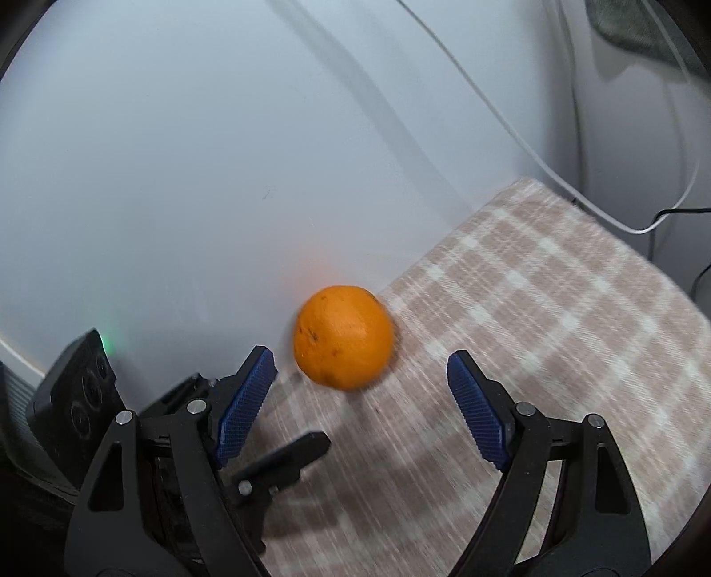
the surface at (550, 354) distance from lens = 123 mm
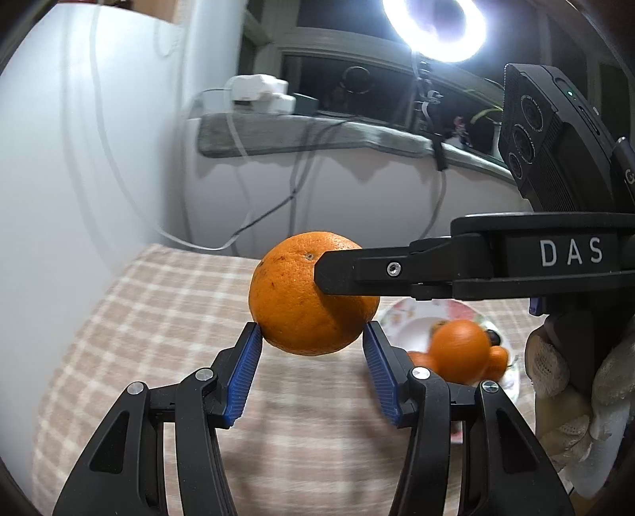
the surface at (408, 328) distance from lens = 243 mm
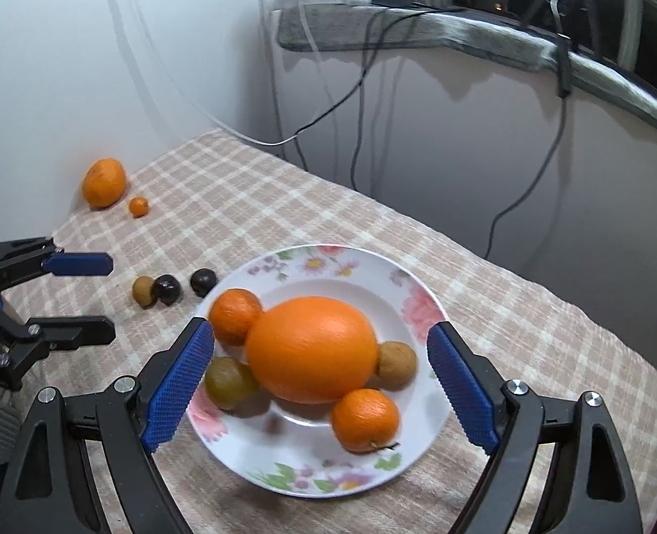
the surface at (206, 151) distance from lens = 411 mm
